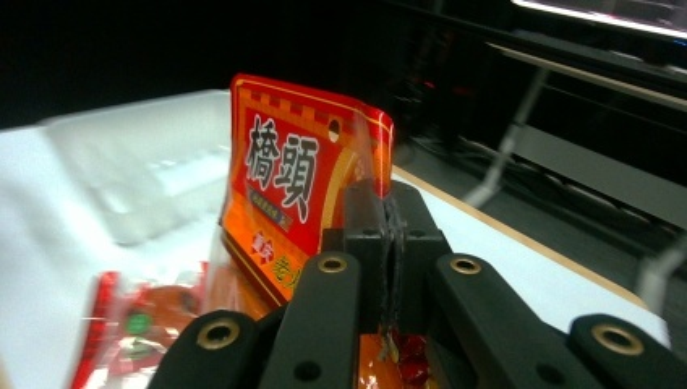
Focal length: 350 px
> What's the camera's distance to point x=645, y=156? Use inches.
59.8 in.
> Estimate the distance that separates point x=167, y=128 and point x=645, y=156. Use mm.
1871 mm.
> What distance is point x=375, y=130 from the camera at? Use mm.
110 mm.
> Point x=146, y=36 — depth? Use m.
1.095 m.
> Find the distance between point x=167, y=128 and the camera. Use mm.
481 mm.
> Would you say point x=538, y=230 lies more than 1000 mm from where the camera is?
Yes.
